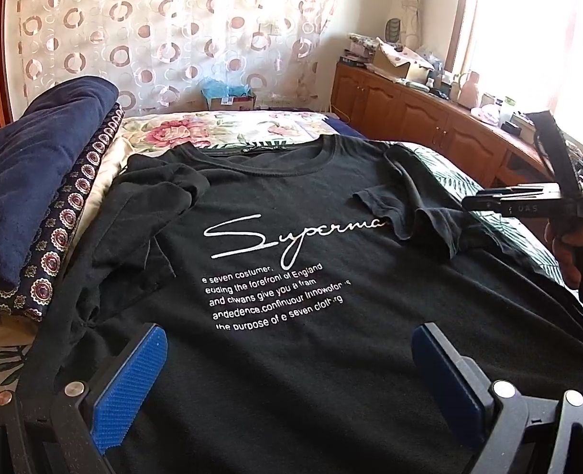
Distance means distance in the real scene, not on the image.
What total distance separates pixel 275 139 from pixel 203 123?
33.3cm

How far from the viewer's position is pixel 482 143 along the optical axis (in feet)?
3.783

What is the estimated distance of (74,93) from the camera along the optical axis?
0.731 feet

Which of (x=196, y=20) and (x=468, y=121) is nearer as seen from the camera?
(x=468, y=121)

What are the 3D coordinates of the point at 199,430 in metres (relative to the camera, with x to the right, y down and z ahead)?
(-0.046, 0.096, 0.119)

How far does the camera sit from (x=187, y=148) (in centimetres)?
33.5

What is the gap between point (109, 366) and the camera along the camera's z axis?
0.076 m

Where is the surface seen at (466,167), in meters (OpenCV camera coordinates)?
(0.873, -0.354, 1.270)

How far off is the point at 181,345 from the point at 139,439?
0.215 ft

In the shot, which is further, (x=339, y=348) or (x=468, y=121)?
(x=468, y=121)

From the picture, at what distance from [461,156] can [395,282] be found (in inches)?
54.32

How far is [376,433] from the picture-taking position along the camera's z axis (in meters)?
0.131

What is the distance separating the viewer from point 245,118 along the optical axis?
1242 mm

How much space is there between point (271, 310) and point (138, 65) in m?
1.945

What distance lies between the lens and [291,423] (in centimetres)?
13.3

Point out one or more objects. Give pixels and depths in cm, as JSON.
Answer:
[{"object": "black T-shirt", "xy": [295, 220], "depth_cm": 26.9}]

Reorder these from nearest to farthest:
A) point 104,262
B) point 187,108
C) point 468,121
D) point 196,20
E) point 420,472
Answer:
point 420,472 → point 104,262 → point 468,121 → point 196,20 → point 187,108

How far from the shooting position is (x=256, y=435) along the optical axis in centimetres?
12.5
